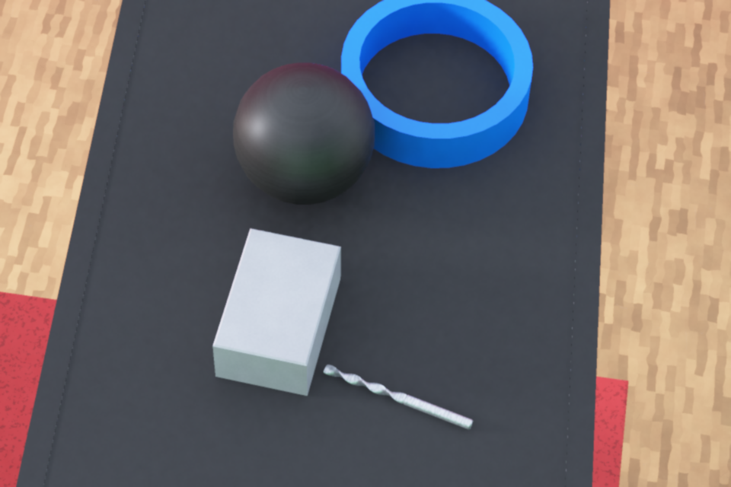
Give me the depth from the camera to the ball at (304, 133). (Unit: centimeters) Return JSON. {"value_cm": 88.3}
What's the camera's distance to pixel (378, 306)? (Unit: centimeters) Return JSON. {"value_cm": 90.4}
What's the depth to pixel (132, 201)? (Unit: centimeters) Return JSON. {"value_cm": 93.4}
